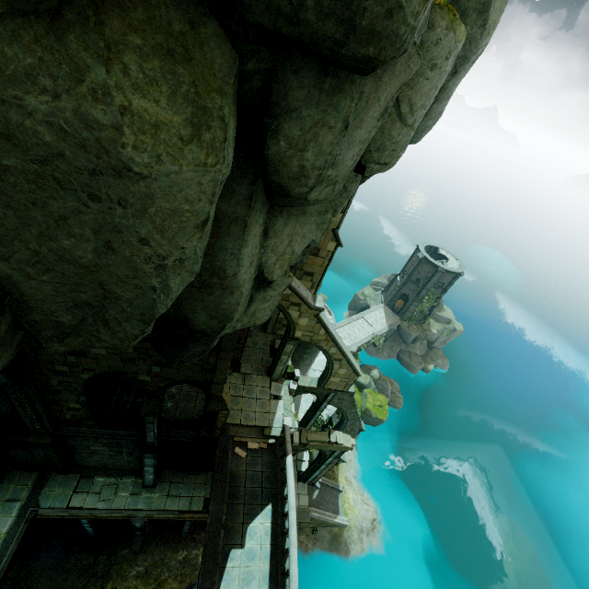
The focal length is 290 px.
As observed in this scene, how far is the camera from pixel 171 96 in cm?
284

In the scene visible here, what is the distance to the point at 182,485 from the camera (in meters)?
20.5

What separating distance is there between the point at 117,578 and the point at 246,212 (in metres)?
27.8

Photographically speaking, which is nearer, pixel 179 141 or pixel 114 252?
pixel 179 141

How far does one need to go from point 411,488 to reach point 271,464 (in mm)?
29114

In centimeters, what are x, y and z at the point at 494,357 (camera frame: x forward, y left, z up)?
(6588, -4477, -1410)

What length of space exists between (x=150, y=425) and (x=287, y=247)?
13689 millimetres

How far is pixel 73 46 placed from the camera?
231 centimetres

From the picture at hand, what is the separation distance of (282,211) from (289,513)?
14182 millimetres

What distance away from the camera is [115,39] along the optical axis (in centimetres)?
241

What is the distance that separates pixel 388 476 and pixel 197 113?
39438 mm

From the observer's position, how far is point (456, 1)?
6184 millimetres

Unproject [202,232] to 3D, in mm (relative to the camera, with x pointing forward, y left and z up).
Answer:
(4066, 1277, 858)

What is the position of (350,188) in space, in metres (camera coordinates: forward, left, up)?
(9.08, -1.72, 3.28)

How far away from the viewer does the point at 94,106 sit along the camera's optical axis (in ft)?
8.21

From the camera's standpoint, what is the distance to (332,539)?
2539cm

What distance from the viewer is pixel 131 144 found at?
2736 millimetres

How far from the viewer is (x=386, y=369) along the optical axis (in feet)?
145

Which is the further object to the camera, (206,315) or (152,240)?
(206,315)

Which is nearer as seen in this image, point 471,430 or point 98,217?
point 98,217

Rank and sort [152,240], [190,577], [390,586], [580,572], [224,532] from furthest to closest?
[580,572]
[390,586]
[190,577]
[224,532]
[152,240]

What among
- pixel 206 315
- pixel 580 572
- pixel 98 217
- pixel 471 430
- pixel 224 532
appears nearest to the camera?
pixel 98 217

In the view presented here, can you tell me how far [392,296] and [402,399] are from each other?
14731 mm
